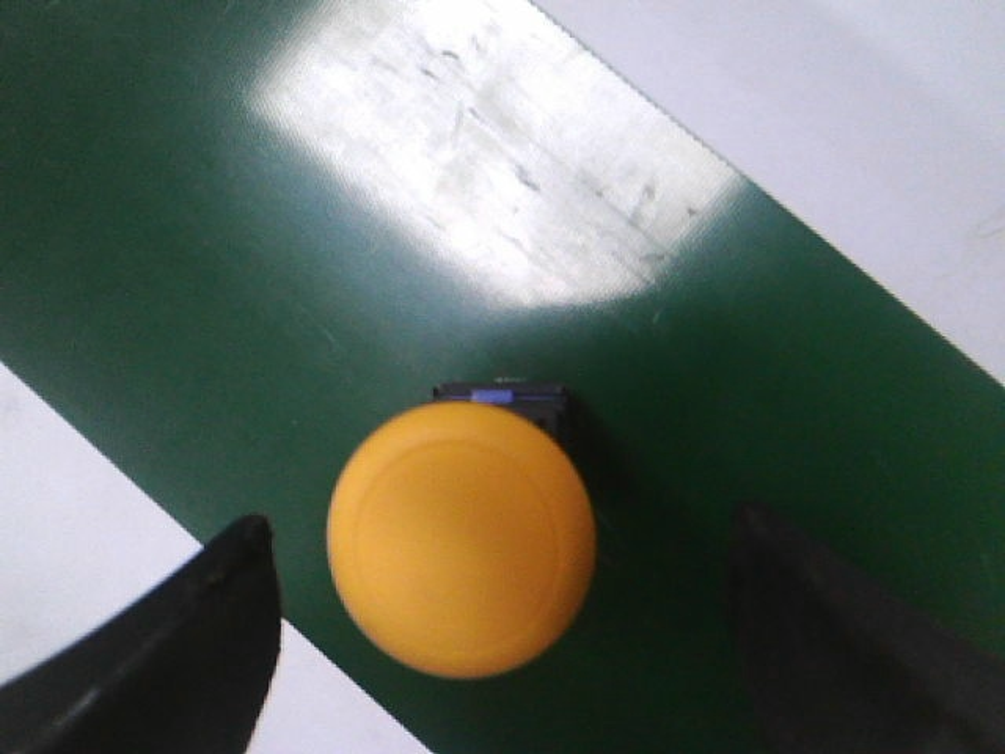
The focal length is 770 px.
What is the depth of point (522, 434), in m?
0.102
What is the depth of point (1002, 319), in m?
0.237
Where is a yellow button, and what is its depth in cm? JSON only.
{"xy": [462, 534], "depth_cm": 9.7}
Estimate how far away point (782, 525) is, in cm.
10.6
